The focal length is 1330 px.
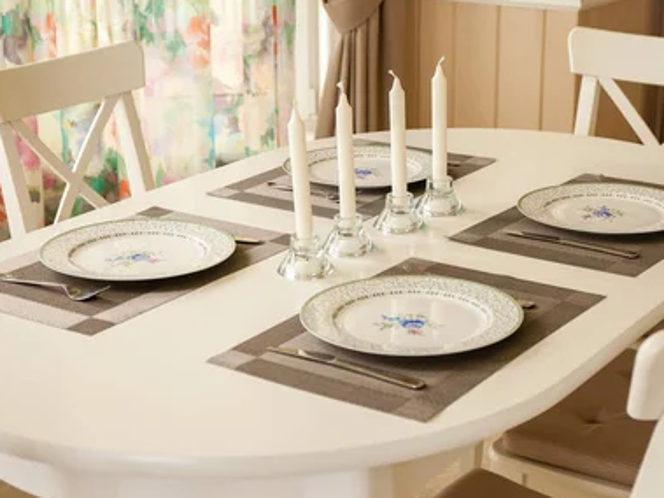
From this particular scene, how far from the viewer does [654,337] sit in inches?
49.6

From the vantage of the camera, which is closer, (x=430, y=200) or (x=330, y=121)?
(x=430, y=200)

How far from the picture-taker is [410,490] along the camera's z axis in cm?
150

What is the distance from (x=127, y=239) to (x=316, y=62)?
2132 mm

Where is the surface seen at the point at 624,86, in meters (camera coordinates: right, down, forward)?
(0.84, -0.46, 3.79)

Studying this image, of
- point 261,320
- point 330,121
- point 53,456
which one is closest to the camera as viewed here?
point 53,456

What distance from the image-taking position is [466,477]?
1883mm

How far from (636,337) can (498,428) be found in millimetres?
327

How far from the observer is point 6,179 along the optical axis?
2380mm

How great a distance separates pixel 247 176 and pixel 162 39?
4.54ft

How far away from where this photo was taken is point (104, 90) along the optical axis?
8.35ft

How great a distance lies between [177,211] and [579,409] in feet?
2.31

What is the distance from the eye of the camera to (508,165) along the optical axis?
237 cm

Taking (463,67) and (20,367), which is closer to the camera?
(20,367)

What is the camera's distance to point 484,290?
173cm

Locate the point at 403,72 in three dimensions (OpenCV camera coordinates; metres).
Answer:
(0.20, -0.50, 3.79)

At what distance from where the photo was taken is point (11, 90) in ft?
7.84

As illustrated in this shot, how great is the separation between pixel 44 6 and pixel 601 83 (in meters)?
1.45

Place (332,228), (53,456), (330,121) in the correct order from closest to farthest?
1. (53,456)
2. (332,228)
3. (330,121)

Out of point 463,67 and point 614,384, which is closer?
point 614,384

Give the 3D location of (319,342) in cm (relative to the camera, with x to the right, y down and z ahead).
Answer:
(-1, 11, 163)

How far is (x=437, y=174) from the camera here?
2.08m

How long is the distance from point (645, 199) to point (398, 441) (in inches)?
36.0
